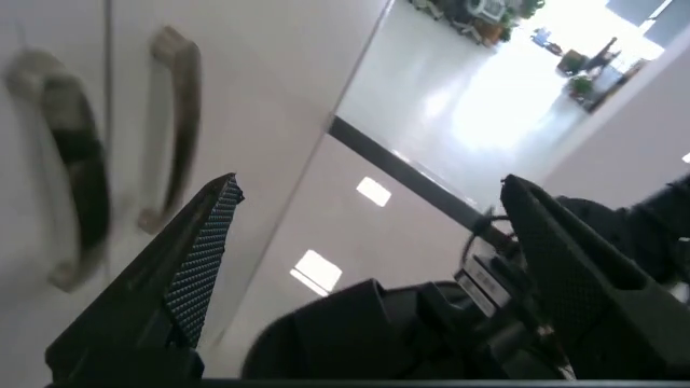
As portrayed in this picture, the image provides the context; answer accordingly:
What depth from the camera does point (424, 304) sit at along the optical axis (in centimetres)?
32.1
